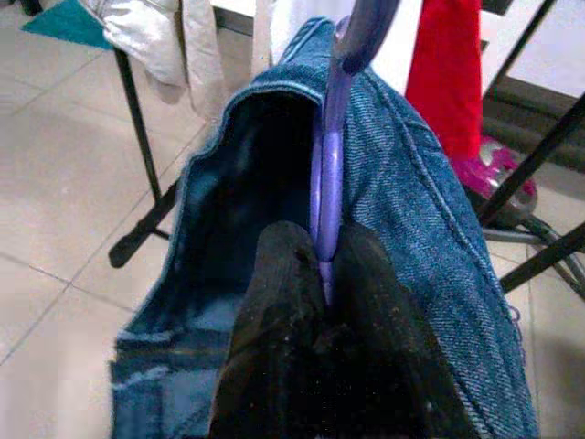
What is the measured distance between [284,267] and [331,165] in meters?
0.03

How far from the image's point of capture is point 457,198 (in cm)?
10.6

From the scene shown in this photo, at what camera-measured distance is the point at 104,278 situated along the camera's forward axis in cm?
78.3

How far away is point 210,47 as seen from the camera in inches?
19.49

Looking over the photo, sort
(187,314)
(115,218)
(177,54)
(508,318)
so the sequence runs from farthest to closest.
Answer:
(115,218) → (177,54) → (187,314) → (508,318)

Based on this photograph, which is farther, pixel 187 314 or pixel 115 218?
pixel 115 218

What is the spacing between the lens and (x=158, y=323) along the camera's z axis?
13.8cm

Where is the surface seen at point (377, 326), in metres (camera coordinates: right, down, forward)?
(0.014, 0.018, 0.061)

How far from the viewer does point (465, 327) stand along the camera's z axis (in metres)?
0.09

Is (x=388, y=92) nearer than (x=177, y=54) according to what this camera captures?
Yes

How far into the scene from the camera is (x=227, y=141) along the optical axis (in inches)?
4.40

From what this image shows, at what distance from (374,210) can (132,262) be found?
0.81m

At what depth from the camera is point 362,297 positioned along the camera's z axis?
67 millimetres

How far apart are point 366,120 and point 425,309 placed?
0.176 feet

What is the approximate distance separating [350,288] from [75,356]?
2.569 feet

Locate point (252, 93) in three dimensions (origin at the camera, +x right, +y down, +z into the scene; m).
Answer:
(-0.010, -0.033, 0.099)

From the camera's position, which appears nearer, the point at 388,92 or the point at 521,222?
the point at 388,92

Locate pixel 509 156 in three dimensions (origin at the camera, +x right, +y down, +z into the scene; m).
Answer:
(0.582, -0.156, 0.974)

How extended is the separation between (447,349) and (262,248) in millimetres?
48

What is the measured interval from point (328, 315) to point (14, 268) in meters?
0.92

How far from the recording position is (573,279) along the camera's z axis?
3.077 ft

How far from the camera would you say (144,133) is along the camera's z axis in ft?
2.39

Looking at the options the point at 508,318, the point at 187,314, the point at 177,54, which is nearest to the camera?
the point at 508,318
